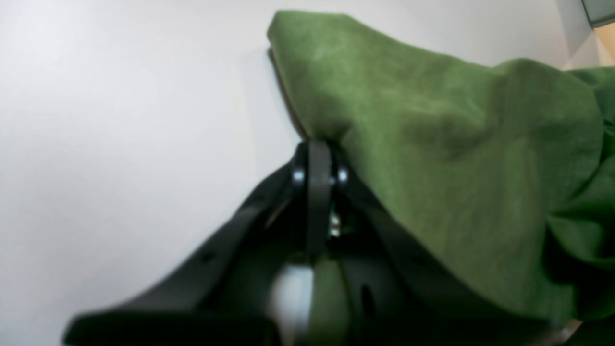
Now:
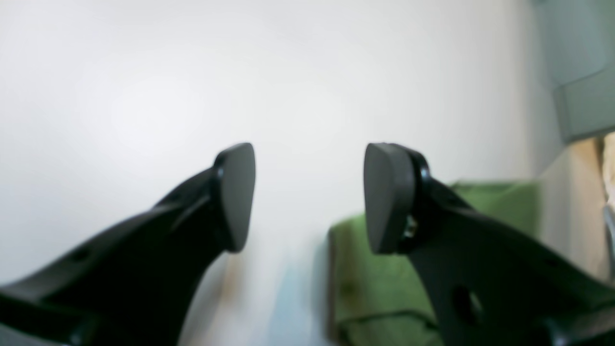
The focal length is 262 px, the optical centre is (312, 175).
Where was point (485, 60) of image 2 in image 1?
out of view
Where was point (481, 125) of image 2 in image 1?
out of view
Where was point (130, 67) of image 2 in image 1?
out of view
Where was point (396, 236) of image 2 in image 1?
on the gripper
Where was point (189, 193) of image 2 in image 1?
on the gripper
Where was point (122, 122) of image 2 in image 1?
out of view
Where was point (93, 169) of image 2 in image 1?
out of view
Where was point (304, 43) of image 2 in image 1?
out of view
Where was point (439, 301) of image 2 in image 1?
on the gripper
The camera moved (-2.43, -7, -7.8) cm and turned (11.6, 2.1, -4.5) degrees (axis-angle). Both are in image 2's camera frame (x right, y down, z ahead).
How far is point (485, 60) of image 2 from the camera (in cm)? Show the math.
Match in image 1: out of view, so can't triangulate
Depth ≈ 33.6 cm
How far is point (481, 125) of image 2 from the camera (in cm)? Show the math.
Match in image 1: out of view, so can't triangulate
Depth ≈ 30.3 cm
